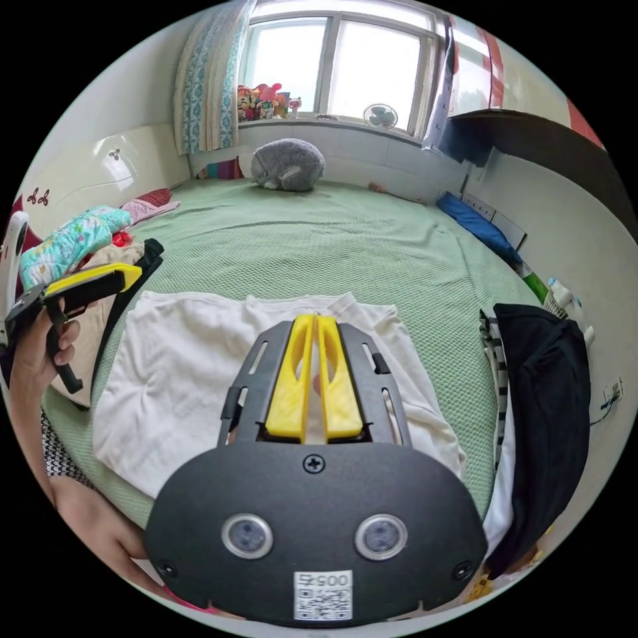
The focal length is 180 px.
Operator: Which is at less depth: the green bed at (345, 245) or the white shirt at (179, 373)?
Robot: The closer one is the white shirt.
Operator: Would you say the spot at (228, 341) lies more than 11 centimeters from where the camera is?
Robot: yes
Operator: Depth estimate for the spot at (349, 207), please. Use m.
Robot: About 0.754 meters.
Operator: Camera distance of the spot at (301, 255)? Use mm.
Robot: About 409 millimeters from the camera.
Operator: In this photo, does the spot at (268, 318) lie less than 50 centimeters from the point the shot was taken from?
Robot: yes
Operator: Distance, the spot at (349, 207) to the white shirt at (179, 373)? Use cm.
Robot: Around 87.7 centimeters, point to point.
